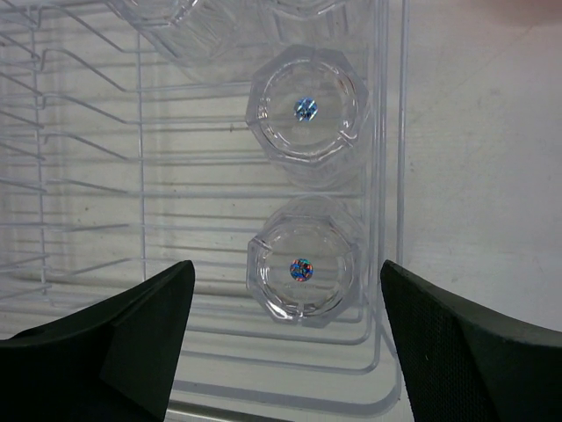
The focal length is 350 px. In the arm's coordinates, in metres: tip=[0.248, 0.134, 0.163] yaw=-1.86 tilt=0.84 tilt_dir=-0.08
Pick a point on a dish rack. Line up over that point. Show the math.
Dish rack: at (137, 171)
Going straight down, the gripper lands at: (301, 244)
Offset right in the image: about -0.177 m
Offset up in the image: about 0.048 m
Image right, in the arm's axes = (cos(yaw), sin(yaw)) = (cos(-1.86), sin(-1.86)) = (-0.285, -0.958)
Image up, in the arm's axes = (-sin(yaw), cos(yaw)) = (0.958, -0.285)
Move = offset right * image right + offset up * image up = -0.177 * (-0.285, -0.958) + 0.048 * (0.958, -0.285) = (0.096, 0.156) m
Goal = tip + move = (0.248, 0.134) + (0.096, 0.156) = (0.344, 0.290) m
Length of the move = sqrt(0.096^2 + 0.156^2) = 0.183 m
Lined up before the move (within 0.02 m)? 0.183 >= 0.02, so no
